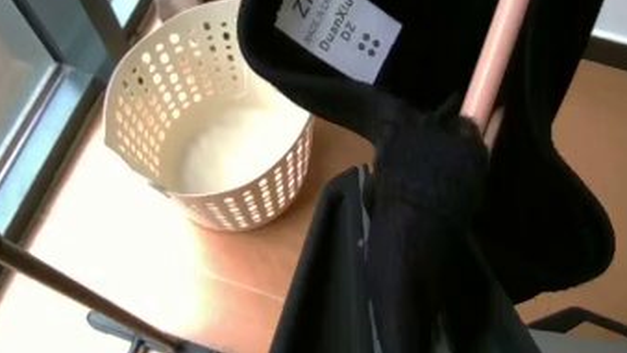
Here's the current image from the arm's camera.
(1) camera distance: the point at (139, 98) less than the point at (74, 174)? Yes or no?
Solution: Yes
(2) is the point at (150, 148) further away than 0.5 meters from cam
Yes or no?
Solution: Yes
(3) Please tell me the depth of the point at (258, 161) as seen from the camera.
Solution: Somewhere near 1.37 meters.
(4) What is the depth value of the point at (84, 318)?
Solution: Estimated at 1.27 meters.
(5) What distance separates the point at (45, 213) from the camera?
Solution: 1.39 meters, roughly.
